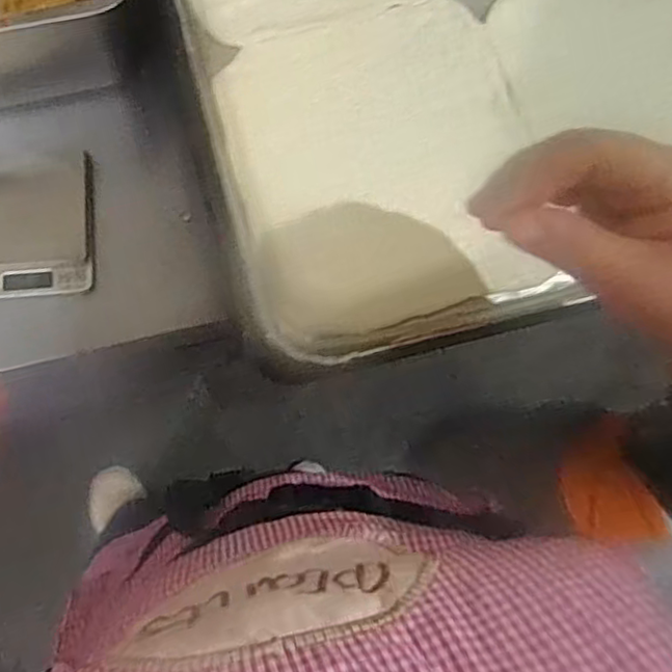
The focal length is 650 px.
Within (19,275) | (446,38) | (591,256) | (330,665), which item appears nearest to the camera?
(330,665)

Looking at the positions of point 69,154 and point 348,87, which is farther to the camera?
point 69,154

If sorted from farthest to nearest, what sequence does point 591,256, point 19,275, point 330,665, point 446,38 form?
point 19,275 > point 446,38 > point 591,256 > point 330,665

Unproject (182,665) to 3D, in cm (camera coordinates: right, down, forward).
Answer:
(-5.3, 10.8, 23.1)

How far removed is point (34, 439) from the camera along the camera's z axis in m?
1.18

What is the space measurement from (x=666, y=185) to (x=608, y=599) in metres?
0.14

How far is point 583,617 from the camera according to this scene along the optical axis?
0.795 feet

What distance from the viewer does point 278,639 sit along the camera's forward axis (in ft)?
0.77

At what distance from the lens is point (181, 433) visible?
1.33m

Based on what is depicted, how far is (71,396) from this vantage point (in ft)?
3.98

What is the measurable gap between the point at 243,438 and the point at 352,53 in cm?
105.9

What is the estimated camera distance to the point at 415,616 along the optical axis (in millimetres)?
250

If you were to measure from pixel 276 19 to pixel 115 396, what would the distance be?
3.266 ft

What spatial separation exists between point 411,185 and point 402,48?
0.10 metres

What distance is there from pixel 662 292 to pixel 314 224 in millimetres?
183

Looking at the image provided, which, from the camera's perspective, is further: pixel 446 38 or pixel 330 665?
pixel 446 38

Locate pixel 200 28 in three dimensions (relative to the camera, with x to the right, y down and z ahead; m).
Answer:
(-0.085, -0.195, 0.385)

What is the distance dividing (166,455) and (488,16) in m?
1.09

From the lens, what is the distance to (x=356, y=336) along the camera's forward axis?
388 mm

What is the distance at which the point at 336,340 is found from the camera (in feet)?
1.27

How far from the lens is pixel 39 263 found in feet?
1.67

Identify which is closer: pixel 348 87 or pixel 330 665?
pixel 330 665

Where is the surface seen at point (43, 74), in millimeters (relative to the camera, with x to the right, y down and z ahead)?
(-244, -218, 495)
